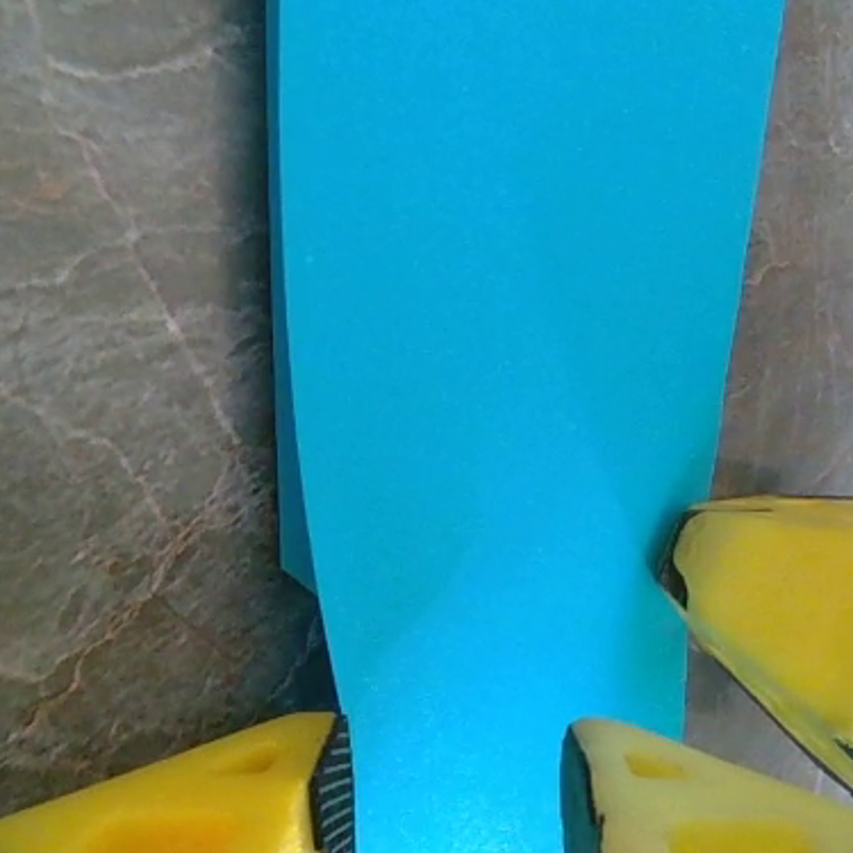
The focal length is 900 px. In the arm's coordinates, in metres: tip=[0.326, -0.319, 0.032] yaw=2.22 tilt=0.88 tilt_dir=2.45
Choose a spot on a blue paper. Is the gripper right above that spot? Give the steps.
Blue paper: at (522, 78)
Where the gripper would land: (352, 713)
Gap right in the image ≈ 0.028 m
Gap up in the image ≈ 0.070 m
Image right, in the arm's axes = (cos(yaw), sin(yaw)) = (cos(2.22), sin(2.22)) = (-0.605, 0.797)
Image up, in the arm's axes = (-sin(yaw), cos(yaw)) = (-0.797, -0.605)
Move = gap right · image right + gap up · image up = 0.028 · (-0.605, 0.797) + 0.070 · (-0.797, -0.605) = (-0.073, -0.020) m
New position = tip + move = (0.326, -0.319) + (-0.073, -0.020) = (0.253, -0.339) m
Distance to move = √((-0.073)² + (-0.020)²) = 0.076 m
Lined up (within 0.02 m)? 0.076 ≥ 0.02, so no
